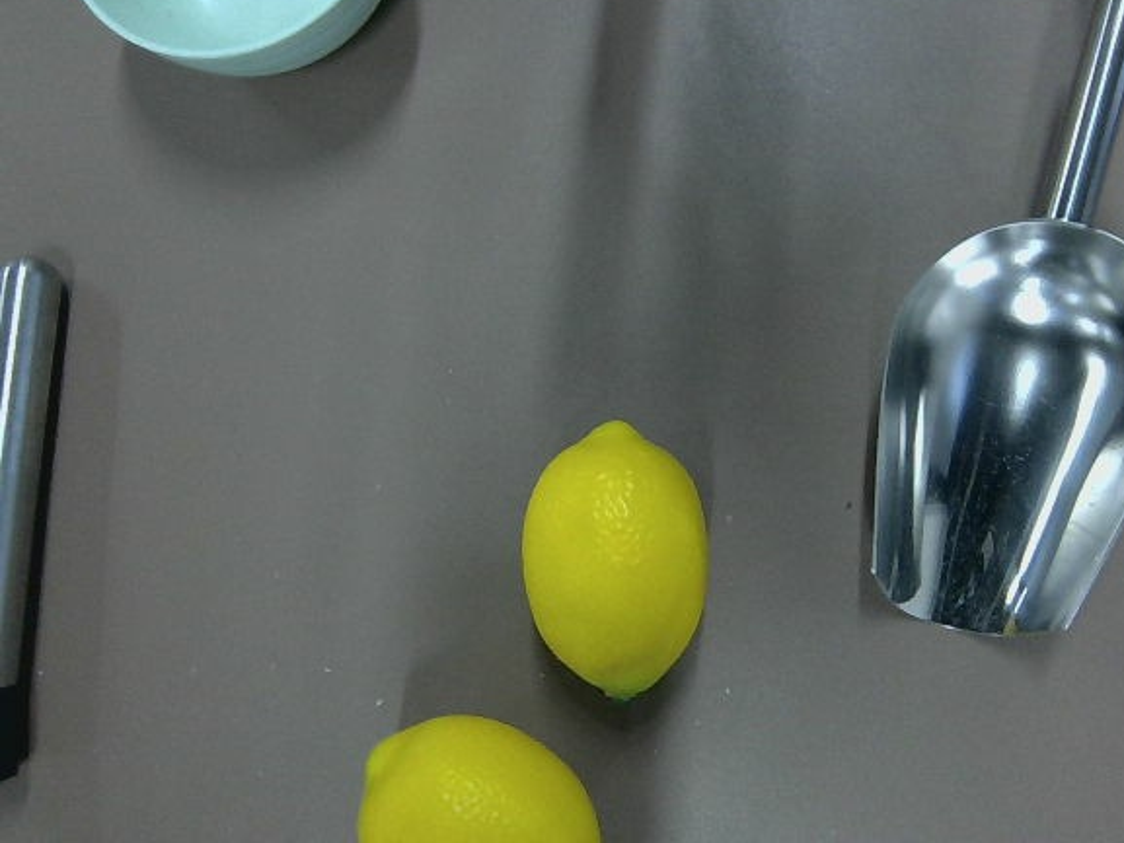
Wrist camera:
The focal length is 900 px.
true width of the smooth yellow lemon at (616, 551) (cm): 7
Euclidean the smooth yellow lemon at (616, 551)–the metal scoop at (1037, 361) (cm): 16
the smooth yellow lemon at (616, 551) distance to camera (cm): 29
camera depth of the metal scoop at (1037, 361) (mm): 317
